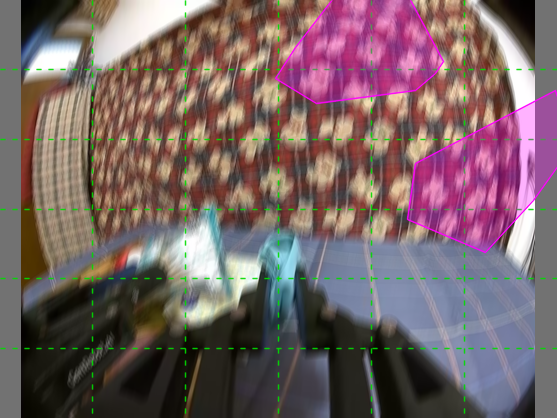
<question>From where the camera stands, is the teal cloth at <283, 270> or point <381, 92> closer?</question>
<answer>teal cloth at <283, 270></answer>
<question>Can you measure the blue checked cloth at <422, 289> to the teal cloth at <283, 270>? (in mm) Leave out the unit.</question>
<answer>268</answer>
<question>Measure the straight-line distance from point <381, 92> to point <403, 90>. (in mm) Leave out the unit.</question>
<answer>57</answer>
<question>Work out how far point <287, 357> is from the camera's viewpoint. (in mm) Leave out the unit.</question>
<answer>163</answer>
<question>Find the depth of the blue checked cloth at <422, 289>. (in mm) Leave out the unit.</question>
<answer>233</answer>
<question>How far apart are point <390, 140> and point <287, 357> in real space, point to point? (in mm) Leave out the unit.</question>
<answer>429</answer>
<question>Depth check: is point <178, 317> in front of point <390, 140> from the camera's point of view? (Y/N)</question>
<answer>Y</answer>
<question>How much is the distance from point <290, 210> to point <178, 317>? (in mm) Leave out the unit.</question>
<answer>347</answer>
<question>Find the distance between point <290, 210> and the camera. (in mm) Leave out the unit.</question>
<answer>460</answer>
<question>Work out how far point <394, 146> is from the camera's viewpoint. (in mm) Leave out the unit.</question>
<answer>355</answer>
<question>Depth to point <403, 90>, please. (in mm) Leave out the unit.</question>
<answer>297</answer>
